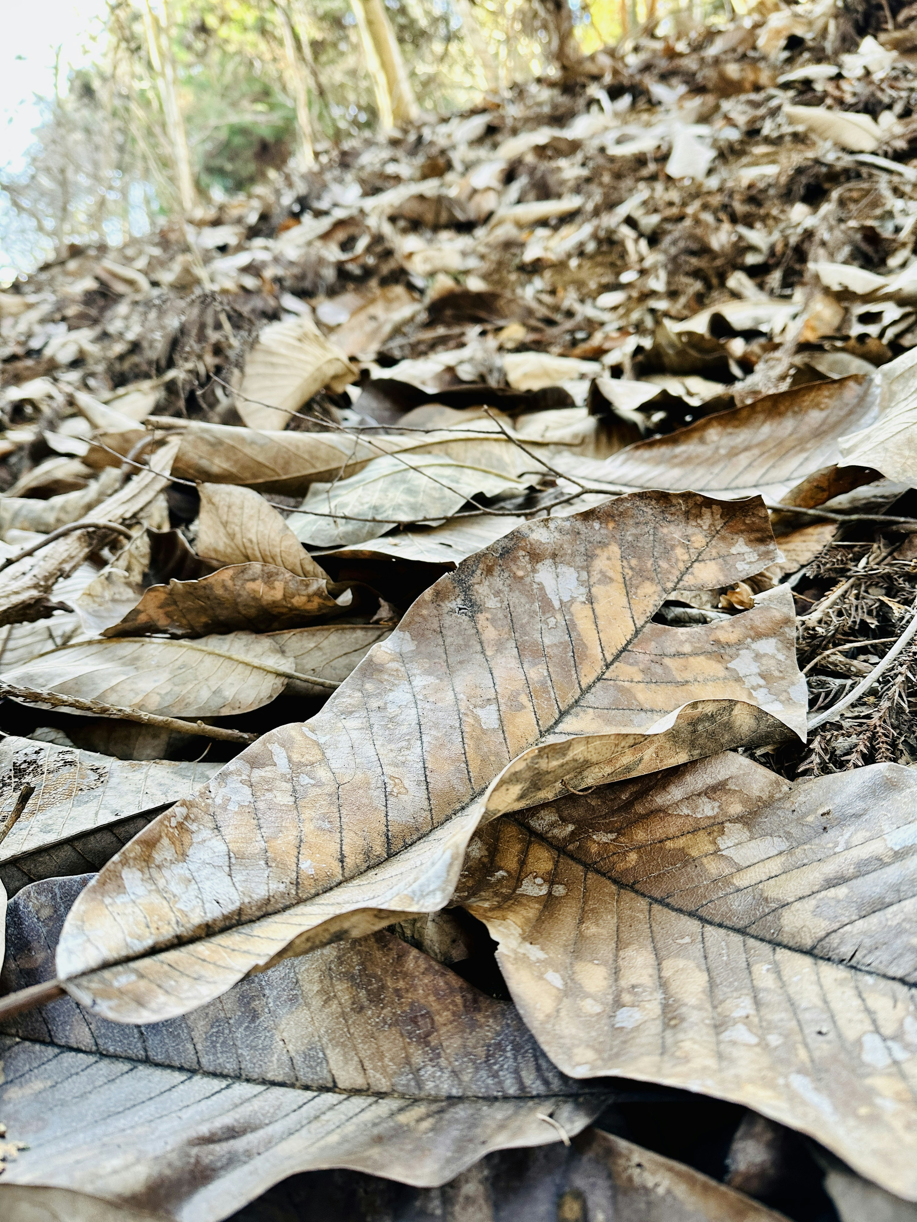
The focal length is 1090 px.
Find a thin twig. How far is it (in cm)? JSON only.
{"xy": [533, 456], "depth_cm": 44.7}
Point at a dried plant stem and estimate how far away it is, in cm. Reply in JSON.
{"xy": [846, 647], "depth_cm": 38.7}
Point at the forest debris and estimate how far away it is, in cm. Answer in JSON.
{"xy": [472, 731], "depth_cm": 34.3}
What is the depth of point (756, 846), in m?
0.32
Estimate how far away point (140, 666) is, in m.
0.43
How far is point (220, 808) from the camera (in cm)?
32.1
